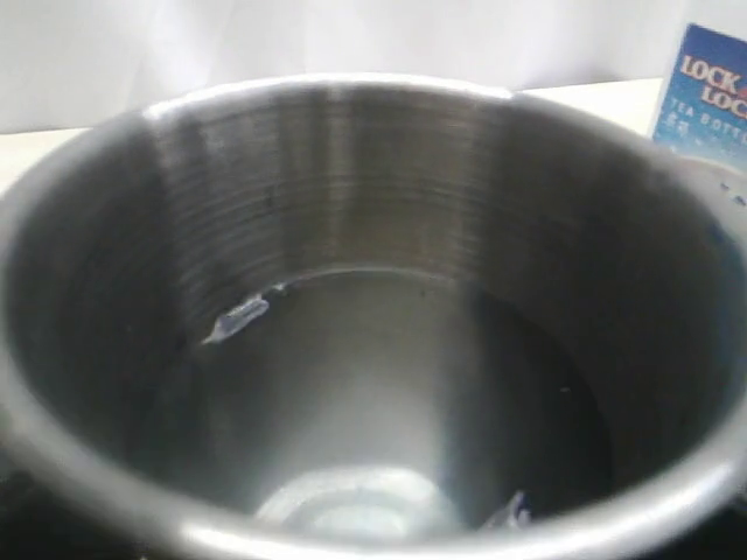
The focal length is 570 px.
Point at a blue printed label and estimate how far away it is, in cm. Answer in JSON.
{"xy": [706, 98], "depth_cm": 15.8}
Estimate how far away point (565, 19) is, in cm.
41.9
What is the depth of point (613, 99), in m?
0.42
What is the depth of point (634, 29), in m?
0.44
